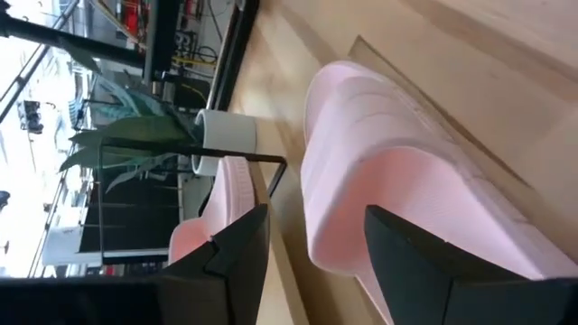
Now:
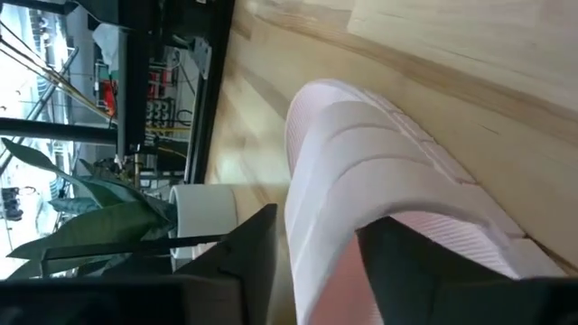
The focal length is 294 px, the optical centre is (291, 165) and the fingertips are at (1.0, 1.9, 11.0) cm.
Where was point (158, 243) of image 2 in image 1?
[191, 149]
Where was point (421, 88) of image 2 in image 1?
[443, 36]
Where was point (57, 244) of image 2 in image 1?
[110, 135]
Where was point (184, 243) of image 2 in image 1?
[212, 153]
